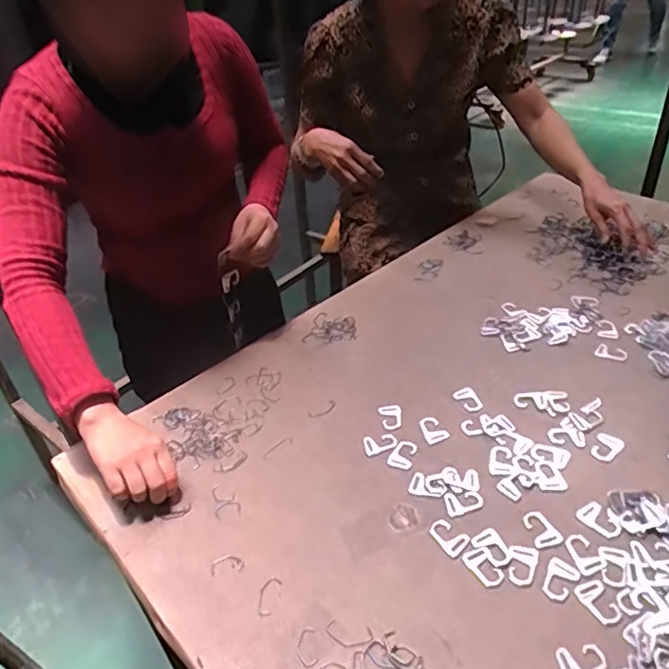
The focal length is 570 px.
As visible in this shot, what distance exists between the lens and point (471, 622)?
0.549m

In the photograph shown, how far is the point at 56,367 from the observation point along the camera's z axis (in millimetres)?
693

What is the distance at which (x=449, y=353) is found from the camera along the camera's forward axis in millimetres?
881

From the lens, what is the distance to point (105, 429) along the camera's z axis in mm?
690

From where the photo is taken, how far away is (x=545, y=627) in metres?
0.542

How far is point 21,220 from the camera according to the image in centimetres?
74.2

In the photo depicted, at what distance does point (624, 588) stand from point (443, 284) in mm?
612

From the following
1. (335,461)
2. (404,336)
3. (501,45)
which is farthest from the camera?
(501,45)

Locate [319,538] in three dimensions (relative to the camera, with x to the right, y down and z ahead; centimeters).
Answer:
(-1.7, 22.7, 63.7)

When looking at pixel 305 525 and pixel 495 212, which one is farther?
pixel 495 212

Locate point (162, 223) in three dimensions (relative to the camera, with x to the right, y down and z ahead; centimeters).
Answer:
(-28.9, -18.6, 95.7)

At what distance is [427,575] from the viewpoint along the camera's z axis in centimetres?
59.2

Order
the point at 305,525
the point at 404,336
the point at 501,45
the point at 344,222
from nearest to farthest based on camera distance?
the point at 305,525, the point at 404,336, the point at 501,45, the point at 344,222

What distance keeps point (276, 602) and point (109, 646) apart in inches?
41.30

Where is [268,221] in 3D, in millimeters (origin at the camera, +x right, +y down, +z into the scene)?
(-102, -174, 882)

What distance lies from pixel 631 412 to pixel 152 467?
61.8cm

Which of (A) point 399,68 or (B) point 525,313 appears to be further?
(A) point 399,68

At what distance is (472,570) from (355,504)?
0.490 feet

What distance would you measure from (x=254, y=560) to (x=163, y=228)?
58.7 cm

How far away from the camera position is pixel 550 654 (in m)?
0.521

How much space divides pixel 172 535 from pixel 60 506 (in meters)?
1.340

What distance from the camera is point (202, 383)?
874mm

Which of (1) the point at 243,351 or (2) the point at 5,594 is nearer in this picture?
(1) the point at 243,351
